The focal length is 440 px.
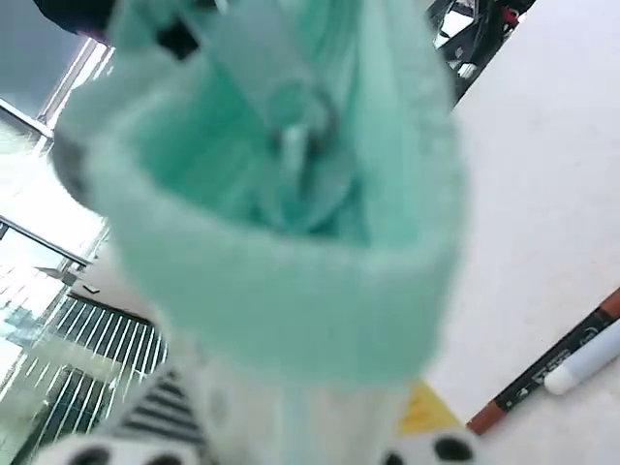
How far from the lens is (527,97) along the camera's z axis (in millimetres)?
402

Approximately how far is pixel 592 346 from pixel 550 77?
0.858ft

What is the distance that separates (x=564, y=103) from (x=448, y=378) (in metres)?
0.240

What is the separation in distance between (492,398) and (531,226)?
0.125 metres

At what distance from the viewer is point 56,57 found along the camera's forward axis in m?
1.806

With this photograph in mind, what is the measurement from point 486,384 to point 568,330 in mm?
59

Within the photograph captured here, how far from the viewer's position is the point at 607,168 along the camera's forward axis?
286mm

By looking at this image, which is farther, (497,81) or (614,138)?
(497,81)

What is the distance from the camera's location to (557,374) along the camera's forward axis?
0.239 meters

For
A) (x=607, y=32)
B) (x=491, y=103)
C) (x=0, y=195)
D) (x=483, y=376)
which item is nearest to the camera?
(x=483, y=376)

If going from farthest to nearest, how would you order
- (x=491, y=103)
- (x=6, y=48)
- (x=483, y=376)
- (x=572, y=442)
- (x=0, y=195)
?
(x=6, y=48), (x=0, y=195), (x=491, y=103), (x=483, y=376), (x=572, y=442)

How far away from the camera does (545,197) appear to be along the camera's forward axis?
0.318 meters

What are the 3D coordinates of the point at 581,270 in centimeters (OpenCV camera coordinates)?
(16.2, 2.3, 26.2)

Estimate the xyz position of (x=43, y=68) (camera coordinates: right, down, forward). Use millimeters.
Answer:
(-1101, -676, 1808)

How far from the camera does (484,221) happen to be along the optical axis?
0.357 meters

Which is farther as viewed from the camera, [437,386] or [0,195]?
[0,195]

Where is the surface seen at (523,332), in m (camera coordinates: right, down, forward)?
(0.132, 0.062, 0.273)

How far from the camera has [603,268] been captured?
0.826ft

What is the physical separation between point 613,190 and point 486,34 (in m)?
1.045

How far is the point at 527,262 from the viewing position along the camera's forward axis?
299 millimetres

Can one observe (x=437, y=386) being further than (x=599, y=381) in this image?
Yes

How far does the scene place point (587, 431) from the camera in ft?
0.695

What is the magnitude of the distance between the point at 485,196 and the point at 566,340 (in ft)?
0.514
